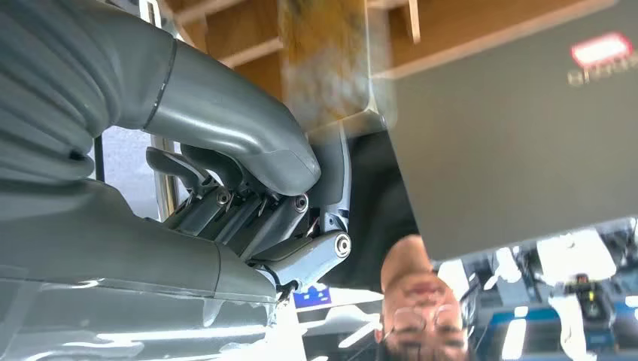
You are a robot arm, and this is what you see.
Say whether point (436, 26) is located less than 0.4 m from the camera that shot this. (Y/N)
Y
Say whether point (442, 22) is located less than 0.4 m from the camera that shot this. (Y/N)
Y
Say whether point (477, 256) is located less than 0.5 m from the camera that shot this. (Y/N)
Y
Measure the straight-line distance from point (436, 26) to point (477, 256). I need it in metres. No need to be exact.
0.15 m
